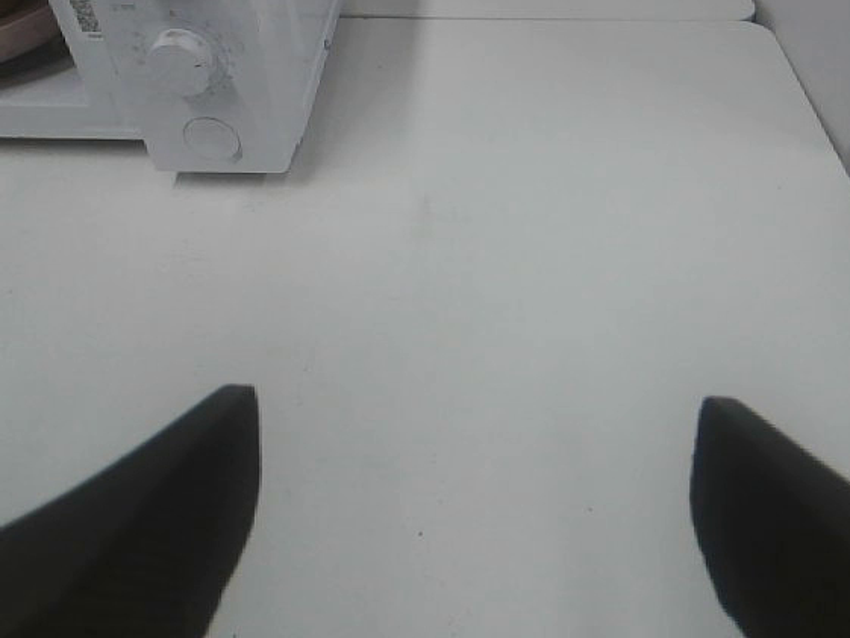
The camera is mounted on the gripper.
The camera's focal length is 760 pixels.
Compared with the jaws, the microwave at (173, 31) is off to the left.
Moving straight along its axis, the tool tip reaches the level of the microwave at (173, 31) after 36.0 centimetres.
